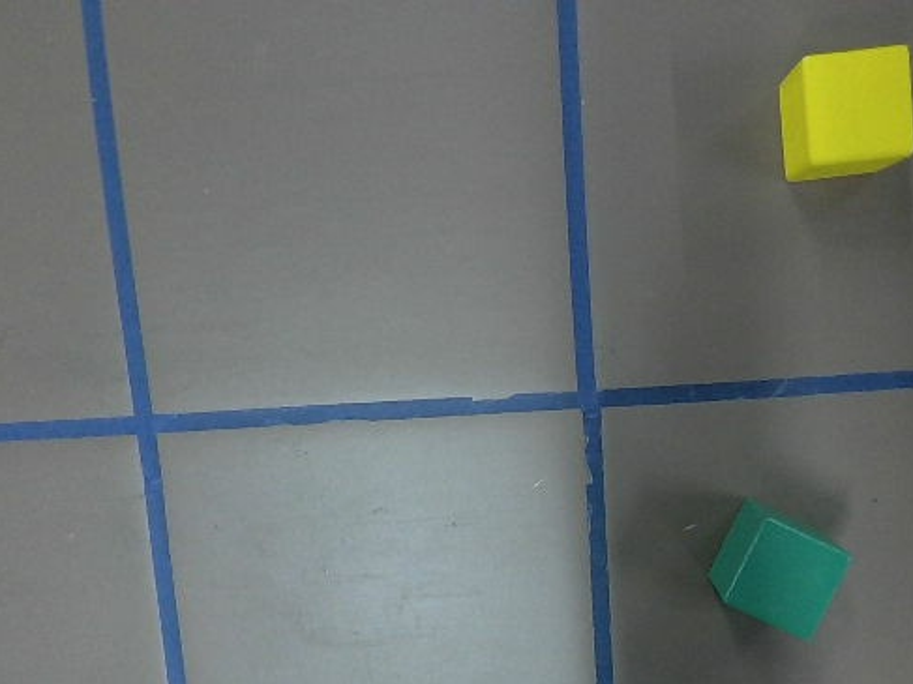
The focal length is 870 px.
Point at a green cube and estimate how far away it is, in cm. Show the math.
Pixel: (778, 568)
Edge pixels: (721, 544), (833, 600)
Apparent size = sqrt((833 - 721)^2 + (600 - 544)^2) = 125 px
Real size ≈ 6.4 cm
Distance = focal length * real size / apparent size = 870 * 6.4 / 125 = 44.5 cm
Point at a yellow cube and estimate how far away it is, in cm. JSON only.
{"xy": [848, 113], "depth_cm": 40.5}
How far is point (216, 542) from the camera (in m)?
0.478
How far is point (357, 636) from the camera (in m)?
0.487
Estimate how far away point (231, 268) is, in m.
0.457
